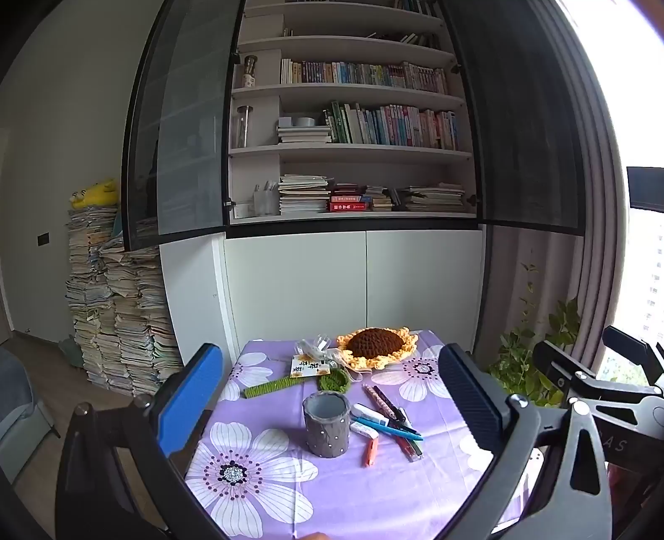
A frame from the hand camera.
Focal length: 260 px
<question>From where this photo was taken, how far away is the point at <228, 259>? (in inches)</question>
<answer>35.3in or so.</answer>
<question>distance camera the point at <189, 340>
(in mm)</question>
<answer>The point at <189, 340> sits about 882mm away.</answer>
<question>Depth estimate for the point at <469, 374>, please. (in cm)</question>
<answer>The camera is 7.9cm from the point at <469, 374>.</answer>
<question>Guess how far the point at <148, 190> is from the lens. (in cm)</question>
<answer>Depth: 42.8cm.</answer>
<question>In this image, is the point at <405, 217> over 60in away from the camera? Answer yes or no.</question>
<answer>No.</answer>
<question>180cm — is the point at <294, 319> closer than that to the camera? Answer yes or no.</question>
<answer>Yes.</answer>
